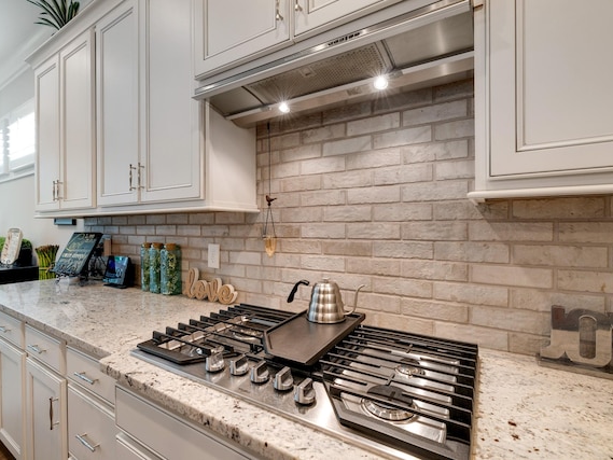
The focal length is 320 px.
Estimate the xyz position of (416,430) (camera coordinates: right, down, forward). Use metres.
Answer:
(0.22, 0.40, 0.66)

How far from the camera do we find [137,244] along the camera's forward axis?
2220 millimetres

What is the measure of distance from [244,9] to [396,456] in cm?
141

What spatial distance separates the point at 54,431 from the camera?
1.35 metres

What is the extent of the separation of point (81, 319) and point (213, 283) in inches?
24.1

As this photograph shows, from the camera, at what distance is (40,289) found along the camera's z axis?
2045 millimetres

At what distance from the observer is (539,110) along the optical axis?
0.76 metres

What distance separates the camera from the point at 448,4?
828mm

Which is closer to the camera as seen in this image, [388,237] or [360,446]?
[360,446]

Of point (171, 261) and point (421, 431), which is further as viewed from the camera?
point (171, 261)

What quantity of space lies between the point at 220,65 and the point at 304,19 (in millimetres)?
386

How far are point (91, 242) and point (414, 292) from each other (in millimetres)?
2252

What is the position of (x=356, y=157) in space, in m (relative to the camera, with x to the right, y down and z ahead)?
(0.20, -0.30, 1.34)

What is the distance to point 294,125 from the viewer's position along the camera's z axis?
149 cm

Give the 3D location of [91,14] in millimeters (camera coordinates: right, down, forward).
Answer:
(-1296, -1293, 1865)

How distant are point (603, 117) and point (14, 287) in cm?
304

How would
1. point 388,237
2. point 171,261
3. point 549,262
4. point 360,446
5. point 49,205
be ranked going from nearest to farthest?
point 360,446 < point 549,262 < point 388,237 < point 171,261 < point 49,205

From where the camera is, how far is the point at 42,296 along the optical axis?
1835 mm

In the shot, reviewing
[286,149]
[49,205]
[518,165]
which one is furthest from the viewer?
[49,205]

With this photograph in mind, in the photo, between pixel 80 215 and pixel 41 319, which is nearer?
pixel 41 319

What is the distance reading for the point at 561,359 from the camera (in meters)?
0.97

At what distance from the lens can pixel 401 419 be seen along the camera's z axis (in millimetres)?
676

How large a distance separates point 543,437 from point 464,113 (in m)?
0.93
